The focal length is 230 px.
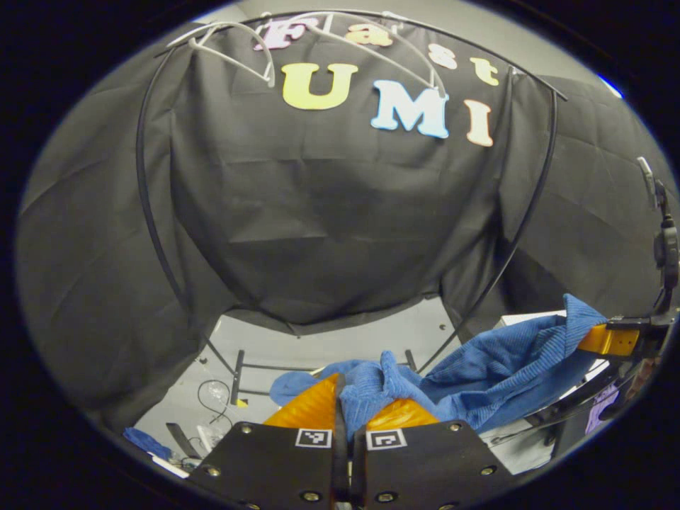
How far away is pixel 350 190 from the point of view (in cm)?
98.4

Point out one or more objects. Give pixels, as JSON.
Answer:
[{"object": "white wire hangers", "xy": [232, 50]}]

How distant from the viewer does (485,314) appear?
124.0 centimetres

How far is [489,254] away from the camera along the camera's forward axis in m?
1.329

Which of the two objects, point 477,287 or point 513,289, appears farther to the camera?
point 477,287

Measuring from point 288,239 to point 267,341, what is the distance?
678mm

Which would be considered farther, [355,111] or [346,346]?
[346,346]

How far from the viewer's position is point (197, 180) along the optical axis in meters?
0.869

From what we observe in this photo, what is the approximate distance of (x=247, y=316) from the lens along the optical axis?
1309 mm

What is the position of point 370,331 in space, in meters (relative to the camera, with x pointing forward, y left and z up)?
(1.316, -0.185, -0.540)

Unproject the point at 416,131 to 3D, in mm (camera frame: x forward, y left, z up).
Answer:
(863, -349, 656)

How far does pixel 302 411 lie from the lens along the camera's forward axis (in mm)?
82

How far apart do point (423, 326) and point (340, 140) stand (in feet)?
4.394

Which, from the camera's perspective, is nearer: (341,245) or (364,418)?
(364,418)

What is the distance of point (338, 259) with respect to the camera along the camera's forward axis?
45.85 inches

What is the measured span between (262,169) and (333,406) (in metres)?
1.012

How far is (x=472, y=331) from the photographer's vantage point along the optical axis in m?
1.265

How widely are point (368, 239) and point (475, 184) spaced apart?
71.1 centimetres
